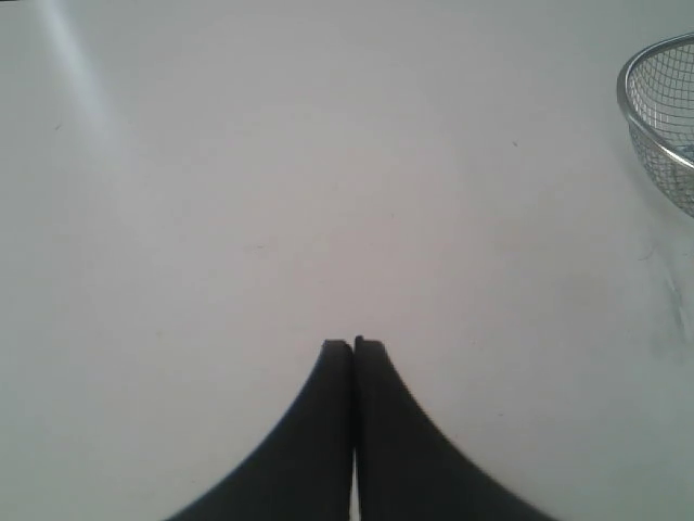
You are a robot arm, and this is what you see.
From the surface at column 288, row 472 to the surface at column 87, row 249 it is 30 centimetres.
Between the surface at column 599, row 255 and the surface at column 643, row 408, the nearer to the camera turns out to be the surface at column 643, row 408.
From the camera's viewpoint, the closer of the surface at column 116, row 140 and the surface at column 288, row 472 is the surface at column 288, row 472.
